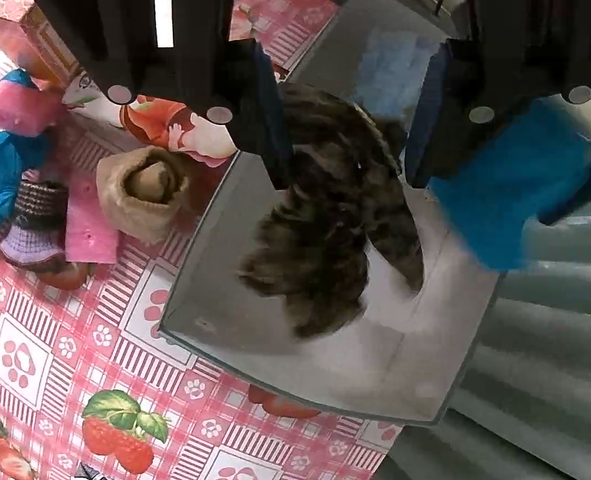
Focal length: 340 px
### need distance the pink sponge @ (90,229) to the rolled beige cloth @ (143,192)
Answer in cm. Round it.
The real-world distance between the pink sponge @ (90,229) and the rolled beige cloth @ (143,192) is approximately 8 centimeters.

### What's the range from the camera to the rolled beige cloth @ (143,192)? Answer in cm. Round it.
The rolled beige cloth @ (143,192) has a depth from the camera of 20 centimeters.

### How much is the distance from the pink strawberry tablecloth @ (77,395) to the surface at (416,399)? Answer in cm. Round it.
The straight-line distance between the pink strawberry tablecloth @ (77,395) and the surface at (416,399) is 29 centimeters.

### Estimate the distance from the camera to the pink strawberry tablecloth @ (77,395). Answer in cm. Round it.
As far as I can tell, the pink strawberry tablecloth @ (77,395) is 24 centimeters from the camera.

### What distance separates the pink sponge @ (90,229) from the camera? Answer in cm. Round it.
The camera sees the pink sponge @ (90,229) at a depth of 23 centimeters.

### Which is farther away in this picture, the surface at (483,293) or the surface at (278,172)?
Of the surface at (483,293) and the surface at (278,172), the one sitting further away is the surface at (483,293).

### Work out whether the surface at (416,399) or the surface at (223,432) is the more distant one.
Given the surface at (416,399) and the surface at (223,432), the farther one from the lens is the surface at (223,432).

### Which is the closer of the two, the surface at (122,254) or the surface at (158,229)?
Out of the surface at (122,254) and the surface at (158,229), closest to the camera is the surface at (158,229).

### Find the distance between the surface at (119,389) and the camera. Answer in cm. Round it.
Measured from the camera, the surface at (119,389) is 25 centimeters away.

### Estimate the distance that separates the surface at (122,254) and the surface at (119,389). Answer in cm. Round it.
The Euclidean distance from the surface at (122,254) to the surface at (119,389) measures 12 centimeters.

